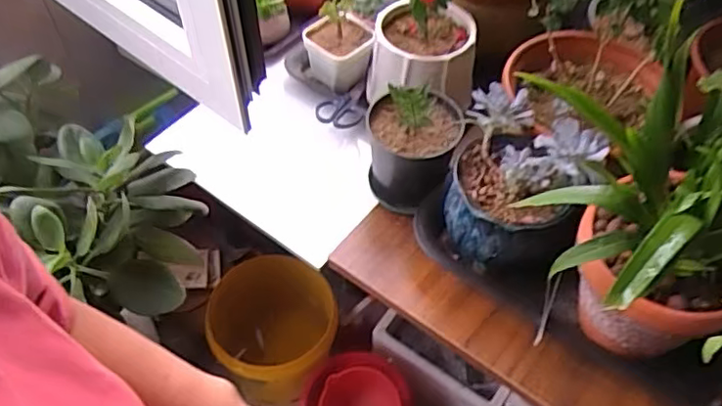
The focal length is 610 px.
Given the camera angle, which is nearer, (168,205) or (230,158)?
(168,205)

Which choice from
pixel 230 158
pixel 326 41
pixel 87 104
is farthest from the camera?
pixel 87 104

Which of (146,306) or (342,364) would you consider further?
(342,364)

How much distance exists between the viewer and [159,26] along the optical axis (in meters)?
0.60

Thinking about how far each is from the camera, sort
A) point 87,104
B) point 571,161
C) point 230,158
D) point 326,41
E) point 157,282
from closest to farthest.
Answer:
point 571,161, point 157,282, point 326,41, point 230,158, point 87,104

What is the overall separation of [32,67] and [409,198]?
0.47 meters

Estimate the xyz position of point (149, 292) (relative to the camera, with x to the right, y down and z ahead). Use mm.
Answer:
(-217, 91, 618)

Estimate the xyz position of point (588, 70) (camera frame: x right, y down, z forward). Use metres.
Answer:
(0.273, -0.159, 0.728)

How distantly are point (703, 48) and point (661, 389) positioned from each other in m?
0.42

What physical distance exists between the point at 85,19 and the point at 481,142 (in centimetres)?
46.0

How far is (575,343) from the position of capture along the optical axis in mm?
629

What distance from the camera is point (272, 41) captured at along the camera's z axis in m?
0.86

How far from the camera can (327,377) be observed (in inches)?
47.08

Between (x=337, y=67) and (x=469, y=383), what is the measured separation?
2.482 ft

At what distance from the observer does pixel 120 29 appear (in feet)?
2.11

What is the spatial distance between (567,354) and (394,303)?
0.19 meters

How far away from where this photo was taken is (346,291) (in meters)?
1.42

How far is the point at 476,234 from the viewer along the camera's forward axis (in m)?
0.62

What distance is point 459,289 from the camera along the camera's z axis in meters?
0.67

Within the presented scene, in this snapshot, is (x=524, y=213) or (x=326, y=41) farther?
(x=326, y=41)

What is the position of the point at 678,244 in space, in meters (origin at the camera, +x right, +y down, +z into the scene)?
(0.218, 0.028, 0.416)

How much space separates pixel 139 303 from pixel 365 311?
749 mm

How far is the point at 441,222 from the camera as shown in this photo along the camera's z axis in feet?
2.35
